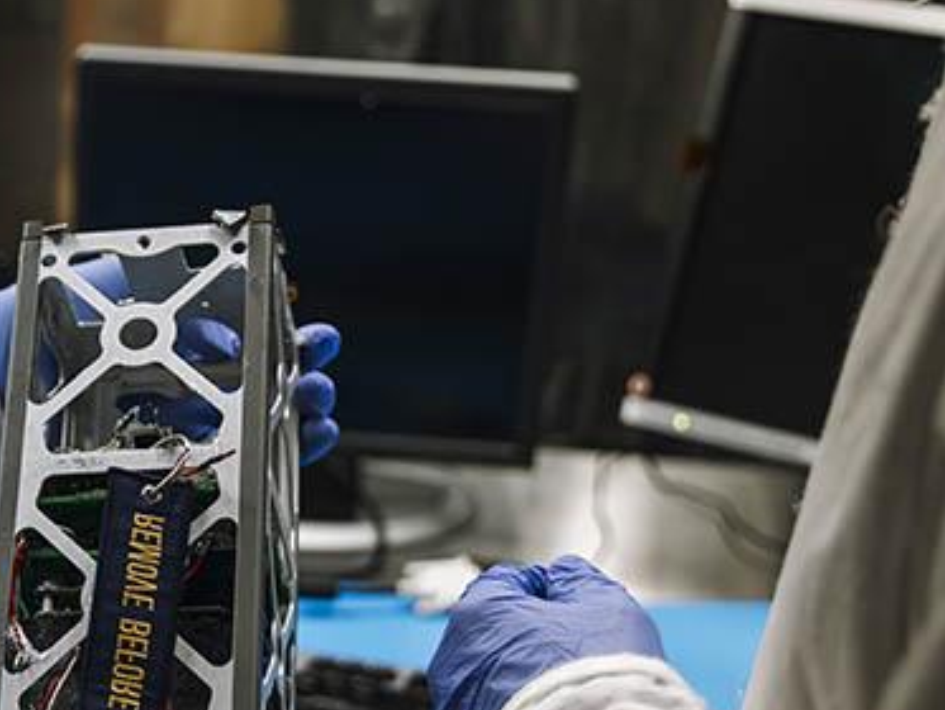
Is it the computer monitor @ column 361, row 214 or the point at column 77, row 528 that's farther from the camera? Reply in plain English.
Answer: Ranking the computer monitor @ column 361, row 214 and the point at column 77, row 528 by depth, the farther comes out as the computer monitor @ column 361, row 214.
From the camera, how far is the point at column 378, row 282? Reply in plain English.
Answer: By my estimate, the point at column 378, row 282 is 2.07 metres from the camera.
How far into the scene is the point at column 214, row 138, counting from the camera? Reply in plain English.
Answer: Seen from the camera, the point at column 214, row 138 lies at a depth of 2.05 metres.
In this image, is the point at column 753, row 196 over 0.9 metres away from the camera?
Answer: yes
